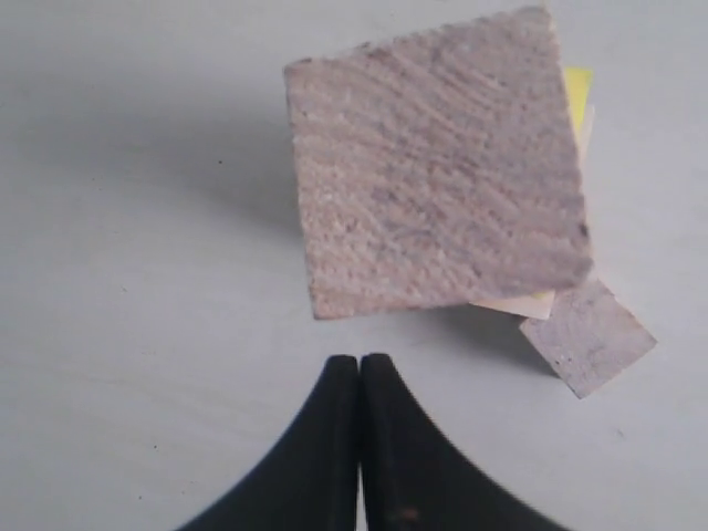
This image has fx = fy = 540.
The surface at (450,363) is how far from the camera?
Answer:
About 28 cm
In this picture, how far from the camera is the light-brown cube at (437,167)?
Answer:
About 10 cm
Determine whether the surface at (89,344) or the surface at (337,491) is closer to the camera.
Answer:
The surface at (337,491)
